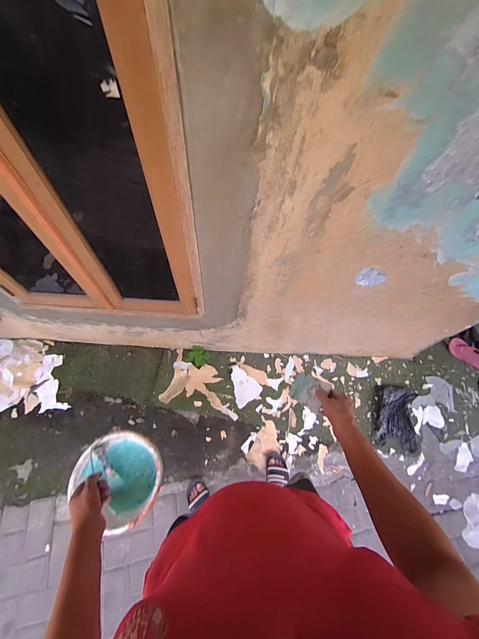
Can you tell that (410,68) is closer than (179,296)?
Yes

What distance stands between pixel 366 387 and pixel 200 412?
94.6 centimetres

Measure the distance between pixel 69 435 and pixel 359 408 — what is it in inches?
62.09

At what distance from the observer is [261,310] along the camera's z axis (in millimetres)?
1100

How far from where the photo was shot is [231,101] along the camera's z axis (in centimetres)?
45.5

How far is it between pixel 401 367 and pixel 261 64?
5.427 feet

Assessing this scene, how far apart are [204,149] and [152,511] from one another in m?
1.525

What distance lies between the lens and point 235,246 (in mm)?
769

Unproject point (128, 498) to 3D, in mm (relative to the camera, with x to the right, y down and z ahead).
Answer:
(-376, 604, 900)

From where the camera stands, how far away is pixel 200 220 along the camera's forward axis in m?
0.688

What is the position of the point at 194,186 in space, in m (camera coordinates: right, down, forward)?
(-0.100, -0.297, 0.598)

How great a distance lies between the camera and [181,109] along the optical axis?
18.34 inches

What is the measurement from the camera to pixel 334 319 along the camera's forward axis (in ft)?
3.785

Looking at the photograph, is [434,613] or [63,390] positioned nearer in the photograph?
[434,613]

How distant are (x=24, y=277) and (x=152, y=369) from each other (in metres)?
1.063

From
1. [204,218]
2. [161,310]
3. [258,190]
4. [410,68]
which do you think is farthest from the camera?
[161,310]

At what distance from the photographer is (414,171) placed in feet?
1.836

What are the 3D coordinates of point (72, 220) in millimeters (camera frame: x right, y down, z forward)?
(-447, -263, 712)

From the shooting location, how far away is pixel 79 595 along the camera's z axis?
438mm

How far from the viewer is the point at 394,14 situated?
36.1 cm

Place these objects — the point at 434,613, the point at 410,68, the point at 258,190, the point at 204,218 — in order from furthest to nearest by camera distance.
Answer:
1. the point at 204,218
2. the point at 258,190
3. the point at 410,68
4. the point at 434,613

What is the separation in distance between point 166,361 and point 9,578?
46.18 inches
